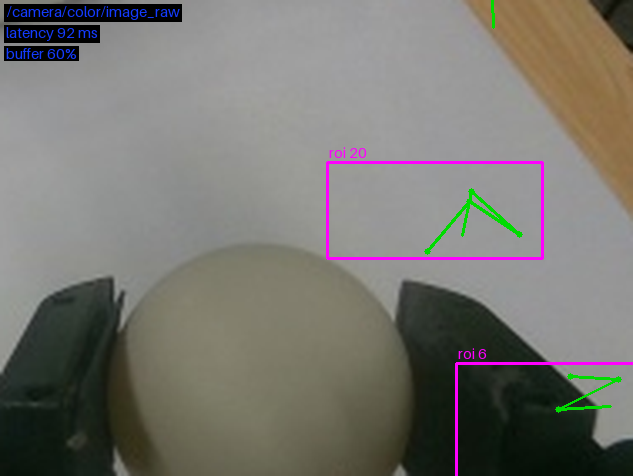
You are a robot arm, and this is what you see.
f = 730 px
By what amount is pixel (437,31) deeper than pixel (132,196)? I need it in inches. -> Just about 3.7 inches.
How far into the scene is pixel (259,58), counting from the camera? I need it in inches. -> The depth is 13.4 inches.
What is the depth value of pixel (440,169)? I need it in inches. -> I'd say 13.8 inches.
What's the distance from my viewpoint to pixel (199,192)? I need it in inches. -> It's 11.9 inches away.
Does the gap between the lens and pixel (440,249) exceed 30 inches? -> no
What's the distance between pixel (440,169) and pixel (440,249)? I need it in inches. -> My estimate is 1.6 inches.
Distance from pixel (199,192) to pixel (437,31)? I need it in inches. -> ~6.2 inches
